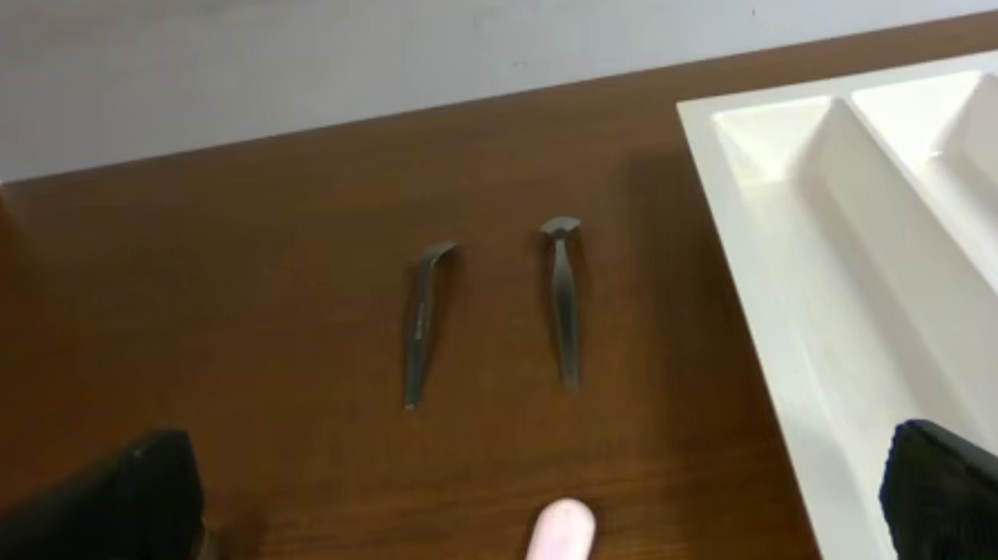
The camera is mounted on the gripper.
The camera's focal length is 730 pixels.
Q1. How far apart sideways are the gripper tips and the pink-handled utensil seen at (561, 538), and in what direction?
A1. Right 0.5 centimeters

Q2. Suppose you drive the end effector forward by 15 centimeters. Would you still come up short of the pink-handled utensil seen at (561, 538)? Answer yes or no.
A2. No

Q3. Please report the left/right offset of the grey utensil seen at (561, 226) from the gripper.
A3. Right 0.8 centimeters

